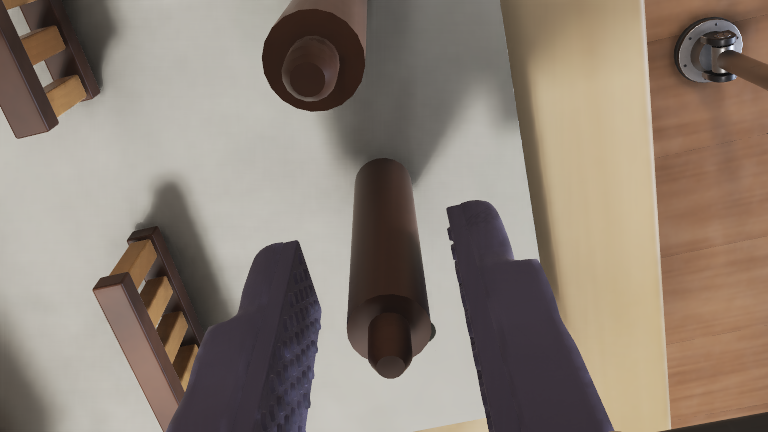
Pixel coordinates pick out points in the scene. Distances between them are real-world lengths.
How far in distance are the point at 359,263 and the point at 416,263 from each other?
1.2 cm

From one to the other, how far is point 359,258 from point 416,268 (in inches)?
0.49

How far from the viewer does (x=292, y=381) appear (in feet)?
0.396

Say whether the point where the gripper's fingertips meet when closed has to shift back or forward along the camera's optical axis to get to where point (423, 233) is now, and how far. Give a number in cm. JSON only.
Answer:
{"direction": "forward", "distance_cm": 4.4}

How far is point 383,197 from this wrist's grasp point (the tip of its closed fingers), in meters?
0.018

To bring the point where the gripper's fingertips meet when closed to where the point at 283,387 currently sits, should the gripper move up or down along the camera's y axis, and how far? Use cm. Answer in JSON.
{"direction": "down", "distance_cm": 1.9}

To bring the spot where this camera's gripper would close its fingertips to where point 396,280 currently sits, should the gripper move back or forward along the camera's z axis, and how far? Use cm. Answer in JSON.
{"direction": "back", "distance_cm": 2.5}

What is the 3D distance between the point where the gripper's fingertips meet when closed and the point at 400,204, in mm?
16

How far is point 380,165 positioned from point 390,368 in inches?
2.99

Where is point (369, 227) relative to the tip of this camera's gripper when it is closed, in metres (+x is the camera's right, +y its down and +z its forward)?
(-0.003, -0.007, -0.003)

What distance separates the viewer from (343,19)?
102 millimetres

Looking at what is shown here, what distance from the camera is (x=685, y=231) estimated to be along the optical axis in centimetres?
116.1

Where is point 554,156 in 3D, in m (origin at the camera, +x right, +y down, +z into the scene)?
(0.053, -0.018, 0.208)

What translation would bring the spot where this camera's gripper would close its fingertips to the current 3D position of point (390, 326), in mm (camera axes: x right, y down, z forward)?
(2, 10, -32)

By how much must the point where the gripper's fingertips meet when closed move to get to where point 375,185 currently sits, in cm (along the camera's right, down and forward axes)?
(-0.2, -1.8, 1.7)

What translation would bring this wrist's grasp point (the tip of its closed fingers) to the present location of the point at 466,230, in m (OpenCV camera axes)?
(0.017, -0.007, -0.018)

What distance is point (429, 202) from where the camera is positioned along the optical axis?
192 millimetres

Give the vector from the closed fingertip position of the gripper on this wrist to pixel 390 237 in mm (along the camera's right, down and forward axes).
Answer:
(2, -5, -9)

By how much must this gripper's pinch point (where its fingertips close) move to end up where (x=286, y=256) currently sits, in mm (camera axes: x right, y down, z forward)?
(-20, -1, -10)

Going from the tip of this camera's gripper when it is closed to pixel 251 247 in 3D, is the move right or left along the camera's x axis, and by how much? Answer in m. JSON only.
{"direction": "left", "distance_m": 0.038}
